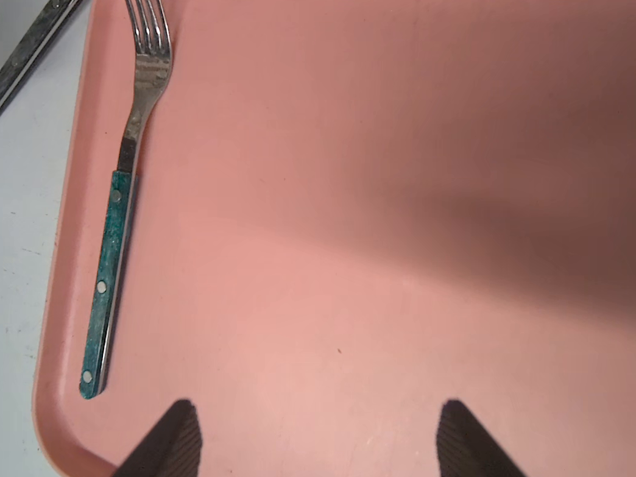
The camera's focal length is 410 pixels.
Looking down from my wrist, is the teal-handled fork off to my left?
Answer: yep
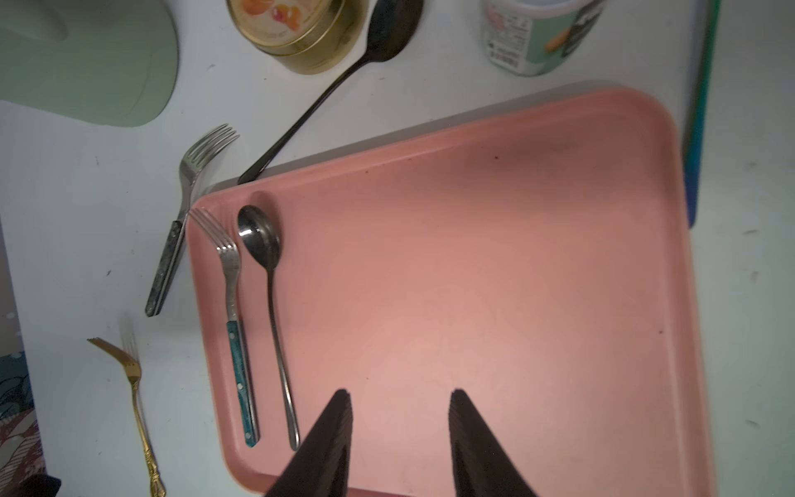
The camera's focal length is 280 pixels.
Looking down from my wrist, is the fork at pixel [213, 142] off to my left?
Answer: yep
